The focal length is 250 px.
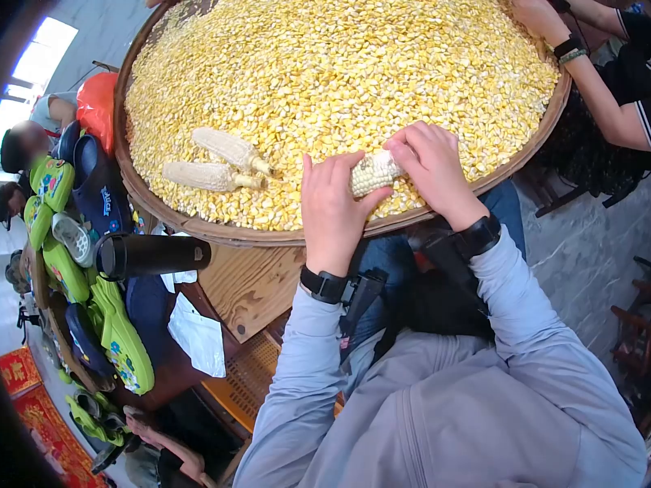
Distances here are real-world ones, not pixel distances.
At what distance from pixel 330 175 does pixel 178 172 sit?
0.950 feet

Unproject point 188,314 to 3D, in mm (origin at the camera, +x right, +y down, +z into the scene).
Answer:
(-327, 164, 505)

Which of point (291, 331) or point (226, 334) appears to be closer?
point (291, 331)

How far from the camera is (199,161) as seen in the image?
16.06 inches

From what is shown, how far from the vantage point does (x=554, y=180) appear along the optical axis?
672 millimetres

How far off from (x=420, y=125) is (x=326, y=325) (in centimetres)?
27.6

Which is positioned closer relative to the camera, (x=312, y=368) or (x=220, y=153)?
(x=312, y=368)

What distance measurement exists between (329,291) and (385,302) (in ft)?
0.497

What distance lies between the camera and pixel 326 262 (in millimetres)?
292

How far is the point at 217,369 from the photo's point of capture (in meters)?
0.481

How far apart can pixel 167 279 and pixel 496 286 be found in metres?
0.614

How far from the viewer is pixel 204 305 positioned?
49.1 centimetres

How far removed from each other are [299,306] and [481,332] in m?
0.291

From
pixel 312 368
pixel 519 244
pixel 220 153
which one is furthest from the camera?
pixel 519 244

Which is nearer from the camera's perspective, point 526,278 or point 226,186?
point 526,278

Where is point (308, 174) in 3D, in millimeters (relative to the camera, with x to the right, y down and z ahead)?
(-23, -89, 309)

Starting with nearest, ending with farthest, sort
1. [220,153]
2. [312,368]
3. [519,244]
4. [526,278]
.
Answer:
[526,278] → [312,368] → [220,153] → [519,244]

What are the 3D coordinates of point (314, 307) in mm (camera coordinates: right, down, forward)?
(-14, 75, 292)

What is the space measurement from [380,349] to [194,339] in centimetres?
42.9

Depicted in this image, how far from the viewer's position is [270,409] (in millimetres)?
280

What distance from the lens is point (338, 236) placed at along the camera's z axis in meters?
0.285

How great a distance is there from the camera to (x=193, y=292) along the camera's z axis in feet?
1.649

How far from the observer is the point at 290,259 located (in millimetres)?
440
